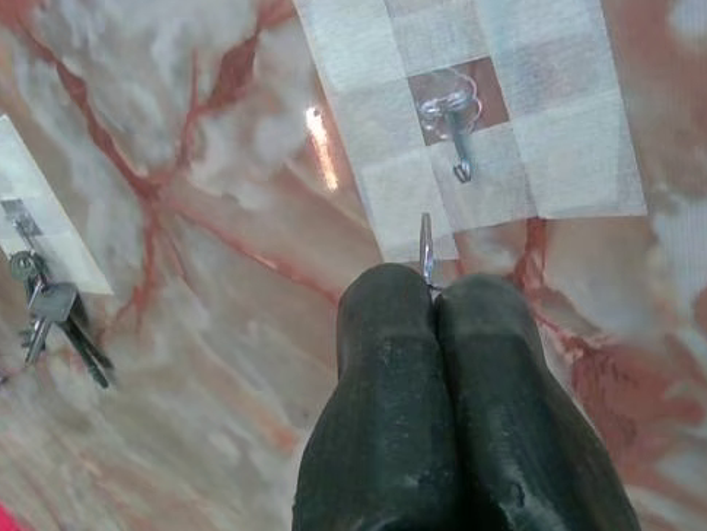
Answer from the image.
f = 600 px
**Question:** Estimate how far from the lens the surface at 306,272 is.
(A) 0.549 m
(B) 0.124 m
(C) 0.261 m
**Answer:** (C) 0.261 m

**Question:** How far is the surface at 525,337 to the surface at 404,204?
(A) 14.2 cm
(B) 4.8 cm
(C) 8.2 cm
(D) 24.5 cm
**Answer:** (A) 14.2 cm

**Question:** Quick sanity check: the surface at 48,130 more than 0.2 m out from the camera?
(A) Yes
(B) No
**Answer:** (A) Yes

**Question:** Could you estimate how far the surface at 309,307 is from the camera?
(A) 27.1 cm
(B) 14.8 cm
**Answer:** (A) 27.1 cm

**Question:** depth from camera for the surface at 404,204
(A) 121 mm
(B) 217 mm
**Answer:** (B) 217 mm

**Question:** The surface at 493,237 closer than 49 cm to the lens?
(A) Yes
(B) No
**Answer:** (A) Yes

